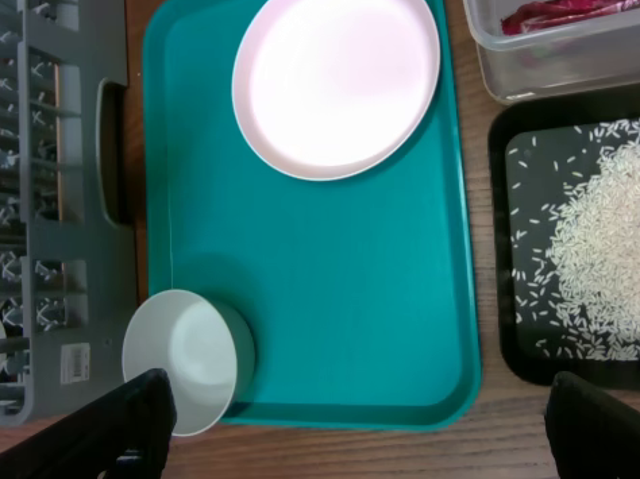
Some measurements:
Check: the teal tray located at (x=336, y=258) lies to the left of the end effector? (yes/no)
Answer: yes
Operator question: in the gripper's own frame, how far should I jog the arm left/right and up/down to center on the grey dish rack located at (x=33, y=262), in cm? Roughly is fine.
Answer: left: 27 centimetres / down: 10 centimetres
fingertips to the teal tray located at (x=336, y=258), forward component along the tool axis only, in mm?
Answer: 257 millimetres
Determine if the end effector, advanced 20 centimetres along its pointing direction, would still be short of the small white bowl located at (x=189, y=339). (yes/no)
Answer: yes
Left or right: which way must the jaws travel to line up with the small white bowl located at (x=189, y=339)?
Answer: left
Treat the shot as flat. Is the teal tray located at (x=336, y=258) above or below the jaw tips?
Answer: above
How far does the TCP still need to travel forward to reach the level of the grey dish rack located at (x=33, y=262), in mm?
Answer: 240 millimetres
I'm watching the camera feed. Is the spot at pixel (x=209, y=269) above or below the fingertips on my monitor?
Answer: above
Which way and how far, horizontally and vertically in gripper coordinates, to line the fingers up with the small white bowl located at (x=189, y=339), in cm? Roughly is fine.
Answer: left: 16 centimetres / down: 19 centimetres
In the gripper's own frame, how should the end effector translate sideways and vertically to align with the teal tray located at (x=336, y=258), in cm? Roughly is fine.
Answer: left: 2 centimetres / down: 10 centimetres
